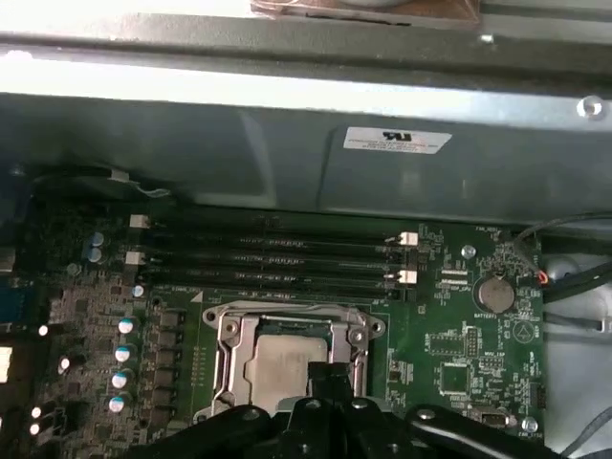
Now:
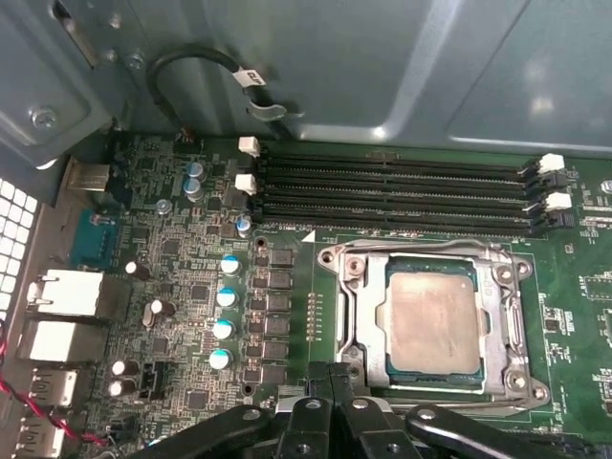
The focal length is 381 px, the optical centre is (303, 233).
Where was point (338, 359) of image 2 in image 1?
[212, 403]
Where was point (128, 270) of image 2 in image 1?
[41, 332]
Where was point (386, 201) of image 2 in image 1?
[263, 268]
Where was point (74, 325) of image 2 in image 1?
out of view
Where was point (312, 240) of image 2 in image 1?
[199, 300]
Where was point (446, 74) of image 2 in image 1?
[291, 184]
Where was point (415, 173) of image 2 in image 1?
[294, 239]
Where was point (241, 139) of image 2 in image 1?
[131, 217]
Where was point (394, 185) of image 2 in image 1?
[272, 253]
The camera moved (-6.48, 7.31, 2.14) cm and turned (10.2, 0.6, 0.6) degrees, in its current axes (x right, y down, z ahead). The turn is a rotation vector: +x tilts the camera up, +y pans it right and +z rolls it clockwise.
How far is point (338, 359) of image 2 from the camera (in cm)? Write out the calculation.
Match in image 1: (212, 403)
Lens distortion: small
Without the rotation = (212, 403) rotated by (-10.2, -0.6, -0.6) degrees = (200, 494)
Disparity in x = 200 - 338 = -138 px
Pixels from centre = 200 - 303 = -103 px
Depth = (focal length × move right - pixels from centre × move ahead) / disparity = (381 × (-6.48) - (-103) × 2.14) / (-138) = (-2468.88 - (-220.42)) / (-138) = -2248.46 / (-138) = 16.3 cm
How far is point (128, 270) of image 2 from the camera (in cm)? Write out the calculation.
Match in image 1: (41, 332)
Lens distortion: small
Without the rotation = (41, 332) rotated by (-10.2, -0.6, -0.6) degrees = (19, 413)
Disparity in y = 413 - 270 = 143 px
Pixels from centre = 413 - 233 = 180 px
Depth = (focal length × move down - pixels from centre × move ahead) / disparity = (381 × 7.31 - 180 × 2.14) / 143 = (2785.11 - 385.2) / 143 = 2399.91 / 143 = 16.8 cm
